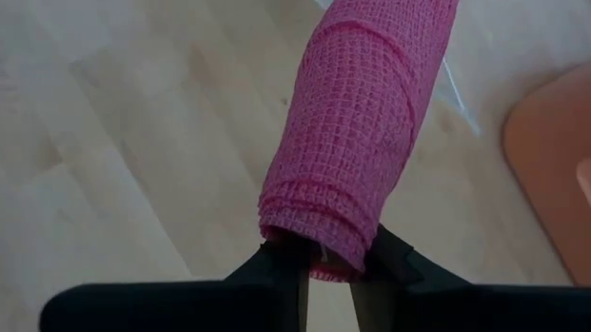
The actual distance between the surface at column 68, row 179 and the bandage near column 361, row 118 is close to 11 inches.
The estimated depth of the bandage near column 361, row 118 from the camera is 3 inches.
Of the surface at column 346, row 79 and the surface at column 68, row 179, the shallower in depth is the surface at column 346, row 79.
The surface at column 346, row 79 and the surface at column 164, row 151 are 9 inches apart.
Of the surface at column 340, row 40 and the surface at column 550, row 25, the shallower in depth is the surface at column 340, row 40.
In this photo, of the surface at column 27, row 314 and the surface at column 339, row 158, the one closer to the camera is the surface at column 339, row 158.
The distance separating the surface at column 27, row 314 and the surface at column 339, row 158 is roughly 13 inches.
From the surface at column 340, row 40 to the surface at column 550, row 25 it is 13 inches.
